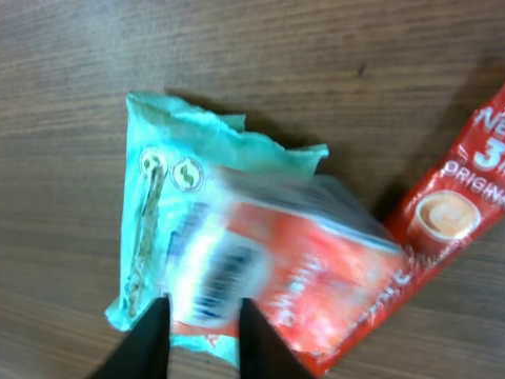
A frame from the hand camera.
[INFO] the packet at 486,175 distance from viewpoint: 0.105 m
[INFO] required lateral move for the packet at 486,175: Right
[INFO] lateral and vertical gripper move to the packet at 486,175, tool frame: Right by 0.088 m / up by 0.031 m
